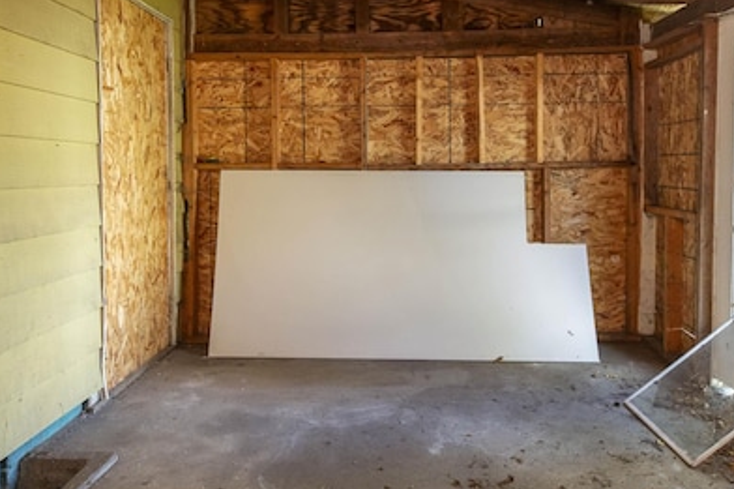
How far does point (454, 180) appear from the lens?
173 inches

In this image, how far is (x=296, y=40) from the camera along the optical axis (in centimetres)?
450

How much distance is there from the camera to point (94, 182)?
320 cm

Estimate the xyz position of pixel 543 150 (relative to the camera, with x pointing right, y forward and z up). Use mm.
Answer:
(1433, 4413, 766)

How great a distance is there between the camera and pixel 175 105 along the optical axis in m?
4.37

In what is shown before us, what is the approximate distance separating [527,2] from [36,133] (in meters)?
3.57

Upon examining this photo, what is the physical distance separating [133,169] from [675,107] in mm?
3814

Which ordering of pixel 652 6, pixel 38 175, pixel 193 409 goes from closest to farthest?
pixel 38 175 → pixel 193 409 → pixel 652 6

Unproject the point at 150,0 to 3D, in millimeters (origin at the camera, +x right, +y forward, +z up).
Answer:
(-1523, 3843, 1728)

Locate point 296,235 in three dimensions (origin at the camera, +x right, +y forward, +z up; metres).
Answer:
(-0.54, 4.41, 0.09)

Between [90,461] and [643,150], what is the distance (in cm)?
416

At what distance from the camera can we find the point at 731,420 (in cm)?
301

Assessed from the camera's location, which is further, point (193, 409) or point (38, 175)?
point (193, 409)

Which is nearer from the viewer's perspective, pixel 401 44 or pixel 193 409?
pixel 193 409

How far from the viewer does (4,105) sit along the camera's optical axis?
245cm

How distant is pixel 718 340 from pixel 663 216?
1.07 metres

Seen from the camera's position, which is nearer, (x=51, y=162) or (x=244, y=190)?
(x=51, y=162)

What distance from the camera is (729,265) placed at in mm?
3360

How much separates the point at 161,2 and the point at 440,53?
7.09 feet

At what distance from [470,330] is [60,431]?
104 inches

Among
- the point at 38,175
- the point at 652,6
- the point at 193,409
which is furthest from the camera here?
the point at 652,6

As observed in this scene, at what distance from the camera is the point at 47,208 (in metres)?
2.80

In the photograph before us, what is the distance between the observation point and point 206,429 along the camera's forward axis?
10.2ft
